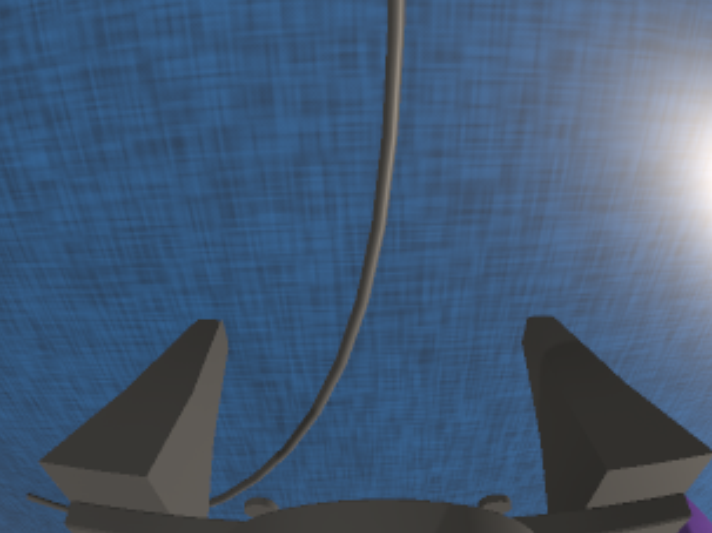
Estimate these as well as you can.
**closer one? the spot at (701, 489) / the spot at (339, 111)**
the spot at (339, 111)

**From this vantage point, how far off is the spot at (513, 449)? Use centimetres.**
18.0 cm

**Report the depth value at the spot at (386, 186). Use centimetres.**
10.9 cm

